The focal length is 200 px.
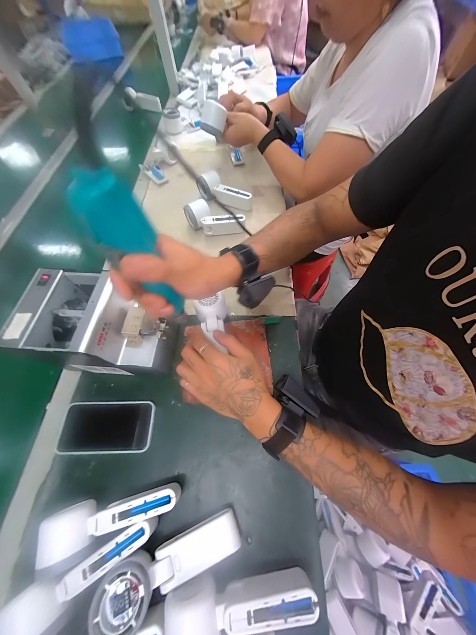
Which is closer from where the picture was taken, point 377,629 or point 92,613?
point 92,613

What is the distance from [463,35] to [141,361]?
236.4cm

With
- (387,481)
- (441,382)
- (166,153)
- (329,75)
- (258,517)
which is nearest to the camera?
(441,382)

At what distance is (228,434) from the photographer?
1.090ft

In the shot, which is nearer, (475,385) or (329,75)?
(475,385)

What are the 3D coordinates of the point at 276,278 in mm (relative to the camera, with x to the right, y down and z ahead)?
(85, -85, 446)

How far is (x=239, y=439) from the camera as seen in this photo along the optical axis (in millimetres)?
329

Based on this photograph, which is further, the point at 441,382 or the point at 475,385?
the point at 441,382

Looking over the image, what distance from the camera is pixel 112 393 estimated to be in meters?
0.36

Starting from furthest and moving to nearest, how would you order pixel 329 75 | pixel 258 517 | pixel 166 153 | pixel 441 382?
pixel 166 153
pixel 329 75
pixel 258 517
pixel 441 382

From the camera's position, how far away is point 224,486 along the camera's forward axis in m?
0.30

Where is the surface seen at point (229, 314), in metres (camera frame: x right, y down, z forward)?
(-0.018, -0.007, 0.430)

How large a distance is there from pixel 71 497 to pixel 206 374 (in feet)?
0.87

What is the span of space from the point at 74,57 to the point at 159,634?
226.1cm

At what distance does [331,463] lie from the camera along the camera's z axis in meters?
0.25

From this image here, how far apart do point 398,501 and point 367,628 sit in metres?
0.47

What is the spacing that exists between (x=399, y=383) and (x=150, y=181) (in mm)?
772

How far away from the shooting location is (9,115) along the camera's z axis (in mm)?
945

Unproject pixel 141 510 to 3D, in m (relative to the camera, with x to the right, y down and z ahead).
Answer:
(-0.126, 0.250, 0.265)

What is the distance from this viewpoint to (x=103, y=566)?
241 millimetres

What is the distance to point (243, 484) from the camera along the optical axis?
303mm

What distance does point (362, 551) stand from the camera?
485mm

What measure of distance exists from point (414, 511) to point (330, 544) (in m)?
0.42
